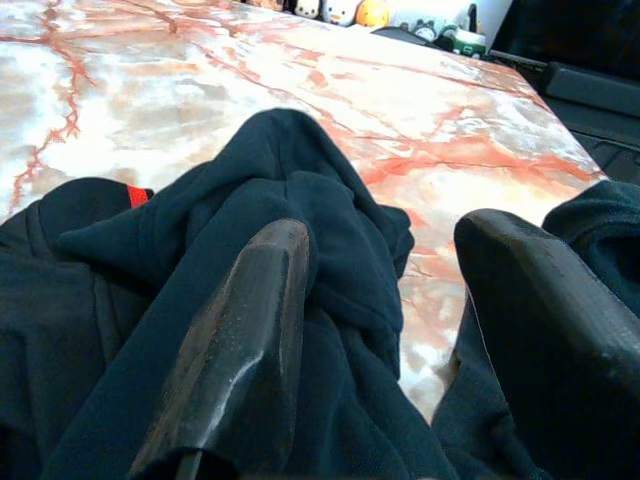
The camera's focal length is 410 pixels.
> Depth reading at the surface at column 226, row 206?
5.9 inches from the camera.
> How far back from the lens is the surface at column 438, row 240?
Close to 11.3 inches.
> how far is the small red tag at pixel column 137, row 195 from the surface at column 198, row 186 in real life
I'd say 3.5 inches.
